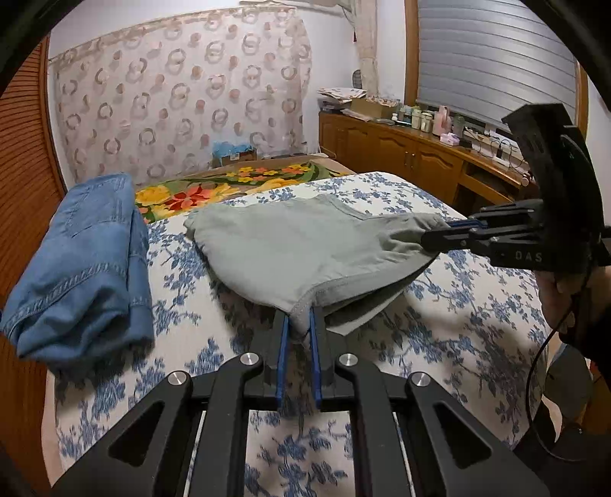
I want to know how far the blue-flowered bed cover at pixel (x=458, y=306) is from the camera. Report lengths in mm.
~217 millimetres

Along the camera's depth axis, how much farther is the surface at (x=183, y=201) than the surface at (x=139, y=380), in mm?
~807 millimetres

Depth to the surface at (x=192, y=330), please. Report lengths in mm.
~198 millimetres

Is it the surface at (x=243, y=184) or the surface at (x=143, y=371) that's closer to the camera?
The surface at (x=143, y=371)

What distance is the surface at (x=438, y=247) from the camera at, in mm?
~160 millimetres

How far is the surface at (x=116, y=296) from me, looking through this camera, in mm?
~151 millimetres

